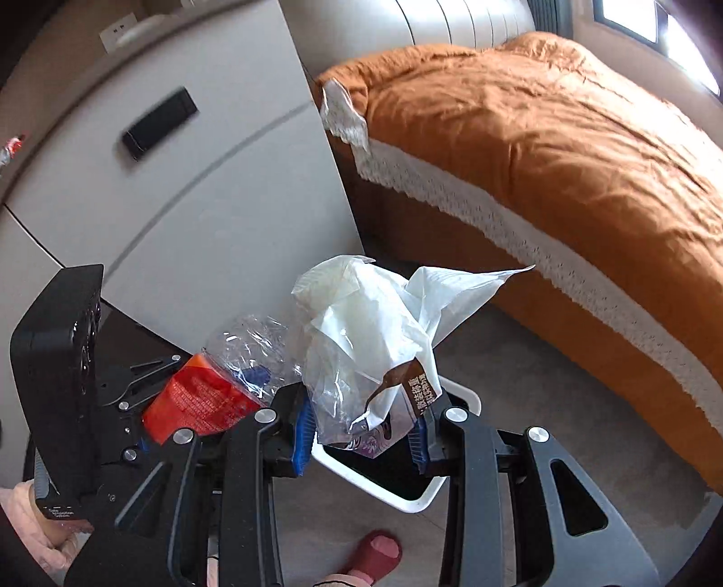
| depth to the point at (345,409) | 0.08 m |
| est. distance the point at (314,140) to the point at (389,185) | 0.23 m |
| which nearer the point at (389,185) vs the point at (314,140) | The point at (314,140) |
| the point at (332,481) distance to camera | 0.59 m |
| the point at (263,172) camera distance | 0.28 m |
| the point at (302,230) ↔ the point at (332,481) distance | 0.60 m |
